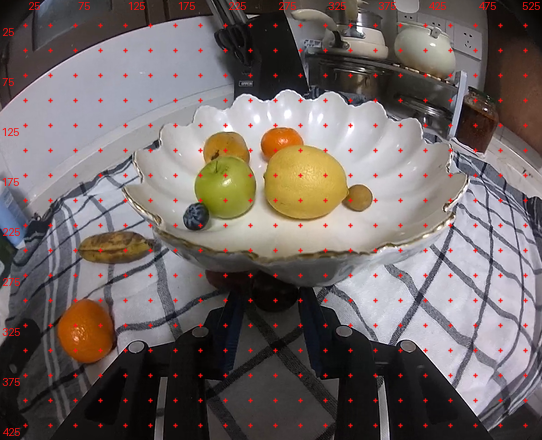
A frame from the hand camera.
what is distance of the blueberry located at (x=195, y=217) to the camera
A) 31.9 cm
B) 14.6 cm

B

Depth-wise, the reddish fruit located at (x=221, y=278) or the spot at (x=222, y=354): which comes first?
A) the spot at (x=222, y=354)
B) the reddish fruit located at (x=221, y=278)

A

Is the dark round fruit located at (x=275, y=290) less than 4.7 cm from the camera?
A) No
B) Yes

A

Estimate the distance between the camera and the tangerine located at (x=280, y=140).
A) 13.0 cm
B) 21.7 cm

B

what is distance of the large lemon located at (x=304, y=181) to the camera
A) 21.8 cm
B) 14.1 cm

B

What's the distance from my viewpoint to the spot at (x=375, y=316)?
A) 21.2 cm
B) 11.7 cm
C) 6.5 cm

B

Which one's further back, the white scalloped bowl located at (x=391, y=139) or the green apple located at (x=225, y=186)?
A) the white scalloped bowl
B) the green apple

A

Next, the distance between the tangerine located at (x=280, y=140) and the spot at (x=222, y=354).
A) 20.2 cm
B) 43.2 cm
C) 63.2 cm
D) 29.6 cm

A

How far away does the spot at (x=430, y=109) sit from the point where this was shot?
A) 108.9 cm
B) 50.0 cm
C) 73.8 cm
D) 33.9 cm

D

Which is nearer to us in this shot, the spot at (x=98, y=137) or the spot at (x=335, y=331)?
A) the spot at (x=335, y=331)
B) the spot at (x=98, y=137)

A

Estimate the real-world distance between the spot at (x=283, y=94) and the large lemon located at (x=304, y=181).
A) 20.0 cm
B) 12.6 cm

A

